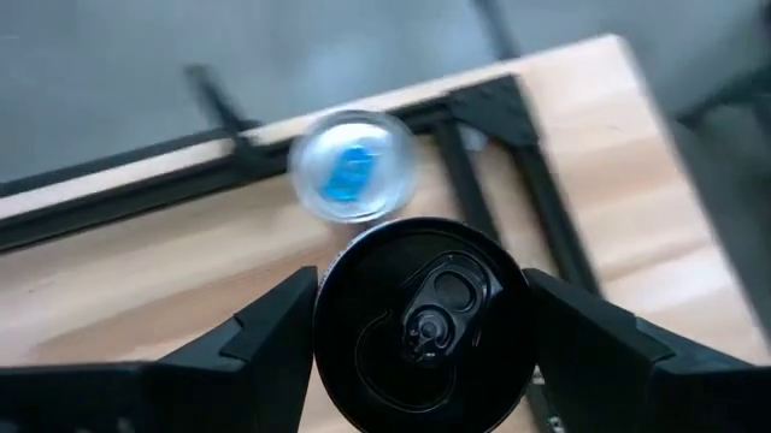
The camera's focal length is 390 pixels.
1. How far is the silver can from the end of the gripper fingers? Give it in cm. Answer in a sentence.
The distance separating the silver can from the fingertips is 8 cm.
